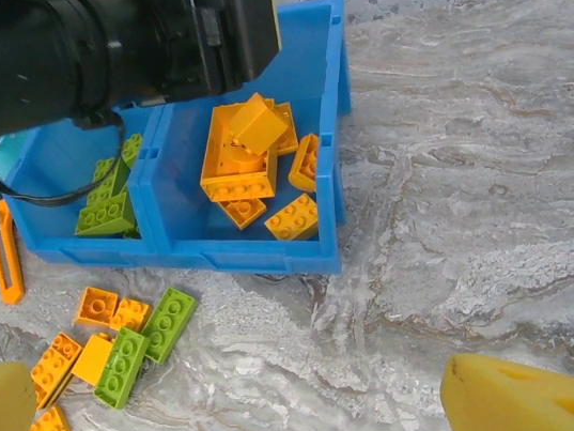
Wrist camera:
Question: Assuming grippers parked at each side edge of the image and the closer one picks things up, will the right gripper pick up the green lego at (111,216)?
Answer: no

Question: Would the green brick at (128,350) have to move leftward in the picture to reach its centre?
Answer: no

